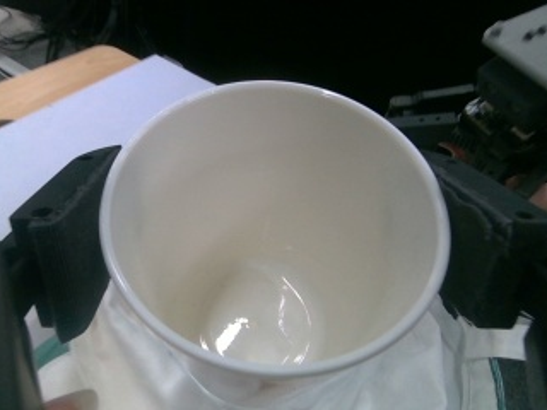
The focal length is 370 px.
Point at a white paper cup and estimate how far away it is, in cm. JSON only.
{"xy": [277, 231], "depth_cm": 15.0}
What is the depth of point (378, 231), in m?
0.107
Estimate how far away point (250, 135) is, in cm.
11.9
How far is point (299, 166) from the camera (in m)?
0.126
